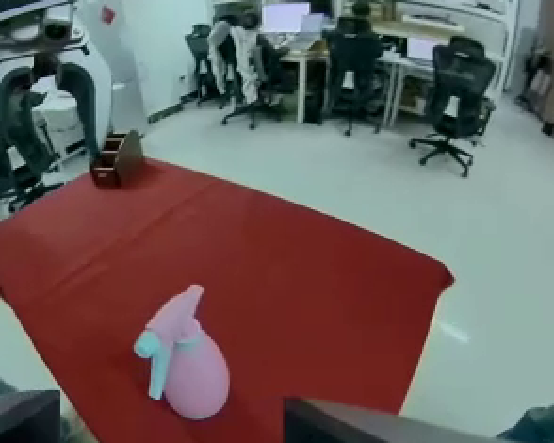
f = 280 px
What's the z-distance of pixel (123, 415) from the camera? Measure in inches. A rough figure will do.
About 10 in.
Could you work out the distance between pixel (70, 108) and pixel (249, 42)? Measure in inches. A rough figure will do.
About 69 in.
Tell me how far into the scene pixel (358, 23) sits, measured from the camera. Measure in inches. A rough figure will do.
About 93 in.
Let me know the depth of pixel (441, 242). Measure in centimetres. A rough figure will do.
About 179 cm.
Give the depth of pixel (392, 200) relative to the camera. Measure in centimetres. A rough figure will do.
About 209 cm.
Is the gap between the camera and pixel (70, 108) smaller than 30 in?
No.
